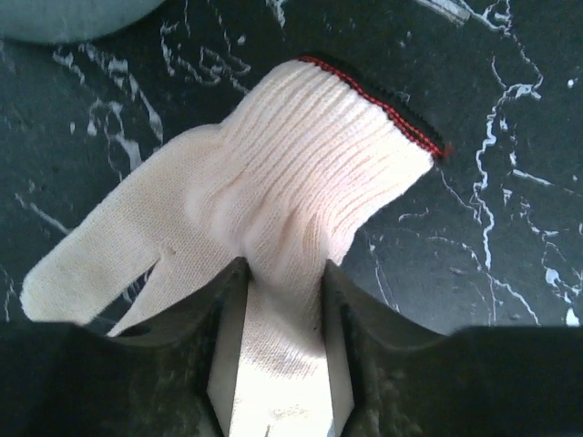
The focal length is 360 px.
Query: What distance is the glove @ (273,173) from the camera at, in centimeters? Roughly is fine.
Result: 13 cm
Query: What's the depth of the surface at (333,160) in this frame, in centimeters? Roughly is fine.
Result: 13 cm
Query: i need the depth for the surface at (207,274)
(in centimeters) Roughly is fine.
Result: 14 cm
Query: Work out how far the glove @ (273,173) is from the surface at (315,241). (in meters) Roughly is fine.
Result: 0.03 m
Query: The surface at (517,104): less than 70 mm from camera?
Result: no
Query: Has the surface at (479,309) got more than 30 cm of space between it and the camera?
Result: no
